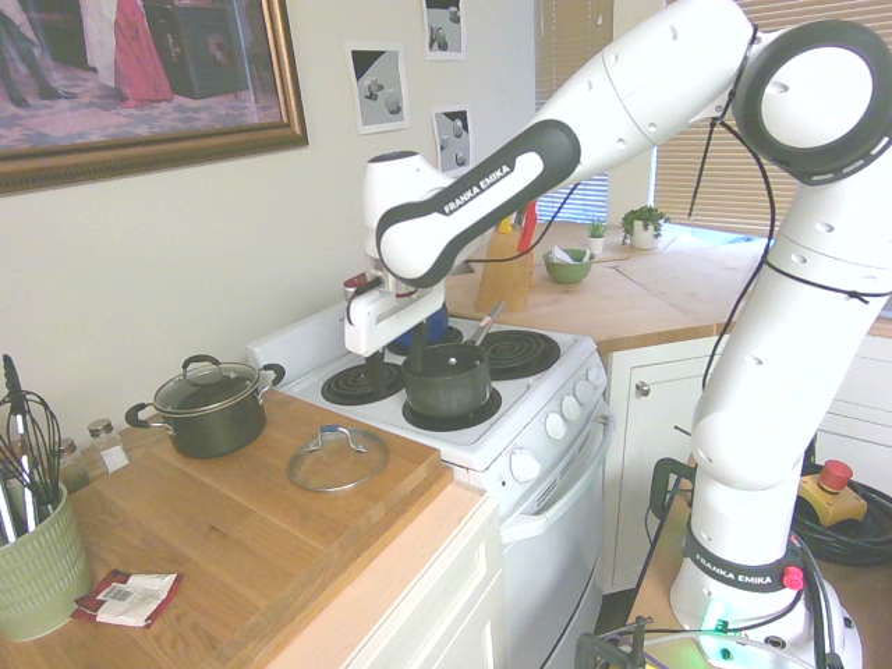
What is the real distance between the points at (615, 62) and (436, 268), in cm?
26.7
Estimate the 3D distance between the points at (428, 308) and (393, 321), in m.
0.086
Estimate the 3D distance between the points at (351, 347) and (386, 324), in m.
0.059
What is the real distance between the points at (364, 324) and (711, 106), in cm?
46.2
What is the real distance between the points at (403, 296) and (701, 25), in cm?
46.2
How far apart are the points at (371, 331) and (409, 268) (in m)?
0.157
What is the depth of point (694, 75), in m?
0.499
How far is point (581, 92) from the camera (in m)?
0.541
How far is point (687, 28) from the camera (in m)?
0.489
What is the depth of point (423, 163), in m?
0.703
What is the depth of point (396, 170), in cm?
69.1
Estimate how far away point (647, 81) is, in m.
0.511
